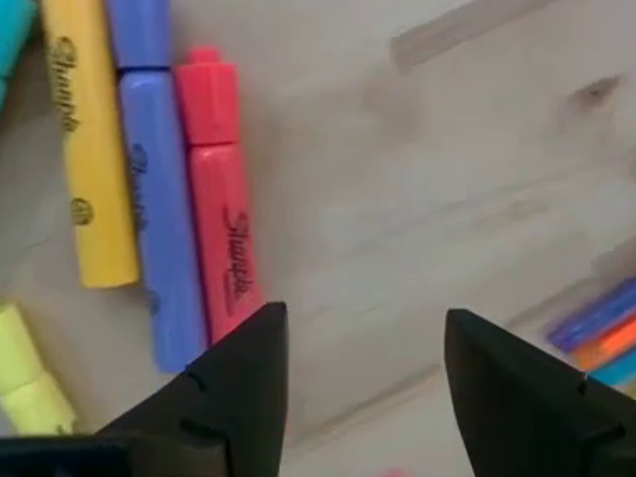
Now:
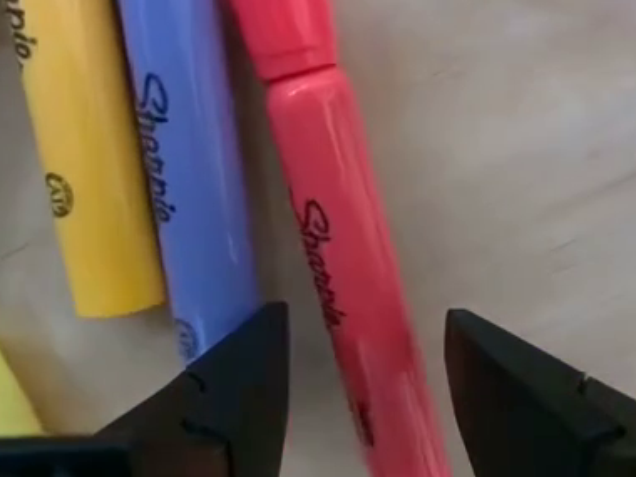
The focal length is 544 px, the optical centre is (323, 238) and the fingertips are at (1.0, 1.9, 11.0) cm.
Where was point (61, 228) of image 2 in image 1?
[78, 232]
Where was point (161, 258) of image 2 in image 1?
[140, 253]
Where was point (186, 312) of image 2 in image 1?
[155, 286]
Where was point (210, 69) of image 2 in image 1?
[173, 143]
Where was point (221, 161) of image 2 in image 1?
[178, 197]
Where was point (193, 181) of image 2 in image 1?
[161, 208]
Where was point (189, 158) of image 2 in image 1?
[160, 194]
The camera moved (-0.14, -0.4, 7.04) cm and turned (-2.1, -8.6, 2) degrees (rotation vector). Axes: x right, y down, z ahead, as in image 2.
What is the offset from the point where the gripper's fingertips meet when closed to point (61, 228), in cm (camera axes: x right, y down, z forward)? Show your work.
In image 1: (78, 232)
Lens distortion: small
With the camera's turn undone = (78, 232) rotated by (2.1, 8.6, -2) degrees = (170, 220)
Shift in x = 170 − 61 = 109 px
Pixels from centre = 170 − 323 = -153 px
Depth = (focal length × move right − pixels from centre × move ahead) ÷ shift = (544 × (-0.14) − (-153) × 7.04) ÷ 109 = (-76.16 − (-1077.12)) ÷ 109 = 1000.96 ÷ 109 = 9.2 cm
Right of the camera = (x − centre x) × depth ÷ focal length = (61 − 323) × 9.2 ÷ 544 = -4.4 cm
Down from the camera = (y − centre y) × depth ÷ focal length = (228 − 238) × 9.2 ÷ 544 = -0.2 cm
From the fingertips = (right, down, depth) − fingertips = (-4.4, -0.2, 9.2) − (1.0, 1.9, 11.0) = (-5.4, -2.1, -1.8) cm
Would the fingertips close on that exact spot? no
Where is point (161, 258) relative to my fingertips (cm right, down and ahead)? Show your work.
In image 1: (140, 253)
Lens distortion: small
With the camera's turn undone = (140, 253) rotated by (2.1, 8.6, -2) degrees = (227, 238)
Shift in x = 227 − 161 = 66 px
Pixels from centre = 227 − 323 = -96 px
Depth = (focal length × move right − pixels from centre × move ahead) ÷ shift = (544 × (-0.14) − (-96) × 7.04) ÷ 66 = (-76.16 − (-675.84)) ÷ 66 = 599.68 ÷ 66 = 9.1 cm
Right of the camera = (x − centre x) × depth ÷ focal length = (161 − 323) × 9.1 ÷ 544 = -2.7 cm
Down from the camera = (y − centre y) × depth ÷ focal length = (258 − 238) × 9.1 ÷ 544 = 0.3 cm
From the fingertips = (right, down, depth) − fingertips = (-2.7, 0.3, 9.1) − (1.0, 1.9, 11.0) = (-3.7, -1.6, -1.9) cm
Would the fingertips close on that exact spot? no
